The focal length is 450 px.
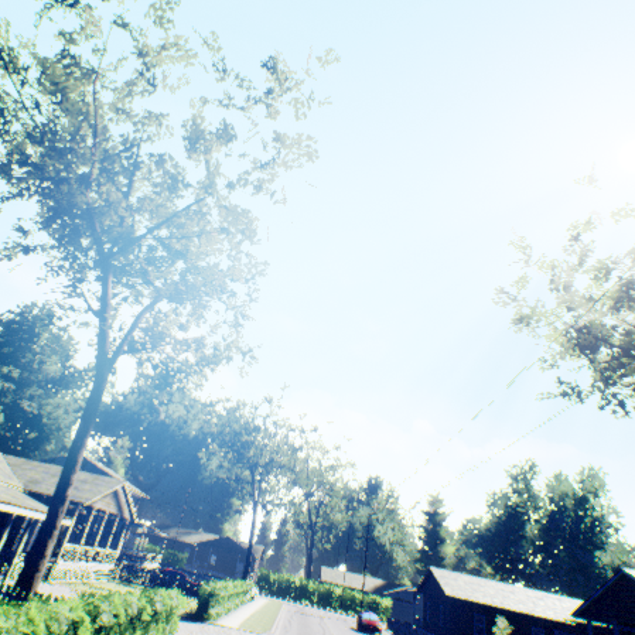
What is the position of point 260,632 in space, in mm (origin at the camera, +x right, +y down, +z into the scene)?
(-3502, 18220, 27738)

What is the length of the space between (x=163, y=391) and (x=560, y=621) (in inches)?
1652

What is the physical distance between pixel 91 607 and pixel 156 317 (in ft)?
42.1

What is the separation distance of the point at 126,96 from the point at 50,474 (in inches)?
1106

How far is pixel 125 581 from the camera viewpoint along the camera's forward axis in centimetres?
3830

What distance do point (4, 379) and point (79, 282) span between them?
45.3 m

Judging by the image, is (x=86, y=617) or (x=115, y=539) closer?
(x=86, y=617)

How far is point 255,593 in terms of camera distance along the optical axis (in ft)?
175

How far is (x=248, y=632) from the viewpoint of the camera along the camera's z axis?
87.1ft

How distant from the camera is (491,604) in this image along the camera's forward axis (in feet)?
143

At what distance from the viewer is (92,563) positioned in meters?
32.7

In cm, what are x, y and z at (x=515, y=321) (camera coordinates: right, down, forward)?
(1016, 5, 2469)

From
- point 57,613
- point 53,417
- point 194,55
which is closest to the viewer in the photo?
point 57,613

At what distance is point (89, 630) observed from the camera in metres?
9.87

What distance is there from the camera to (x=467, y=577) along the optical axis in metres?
49.2

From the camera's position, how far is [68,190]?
18.3m

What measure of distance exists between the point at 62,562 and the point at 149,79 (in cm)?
2871

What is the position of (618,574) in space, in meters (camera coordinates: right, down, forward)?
(14.89, 12.70, 25.20)

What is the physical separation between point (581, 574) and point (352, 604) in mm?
42506

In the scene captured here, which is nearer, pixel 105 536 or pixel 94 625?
pixel 94 625

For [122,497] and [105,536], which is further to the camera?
[105,536]

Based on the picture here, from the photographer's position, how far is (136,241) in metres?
17.6

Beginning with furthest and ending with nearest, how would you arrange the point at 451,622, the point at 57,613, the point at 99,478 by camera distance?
the point at 451,622, the point at 99,478, the point at 57,613
